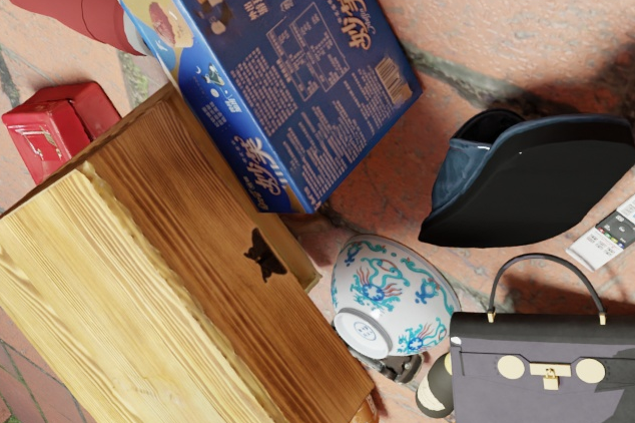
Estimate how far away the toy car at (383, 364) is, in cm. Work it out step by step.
Endpoints: (335, 318), (415, 374)
True size ~ 11.0 cm
Size in pixels = sqrt((415 - 335)**2 + (374 - 318)**2) = 98 px
Focal length ~ 920 px
Depth = focal length * true size / size in pixels = 920 * 11.0 / 98 = 103.3 cm
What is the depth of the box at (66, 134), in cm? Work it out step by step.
Endpoints: (18, 152), (105, 91)
True size ~ 13.2 cm
Size in pixels = sqrt((105 - 18)**2 + (152 - 91)**2) = 106 px
Depth = focal length * true size / size in pixels = 920 * 13.2 / 106 = 114.6 cm
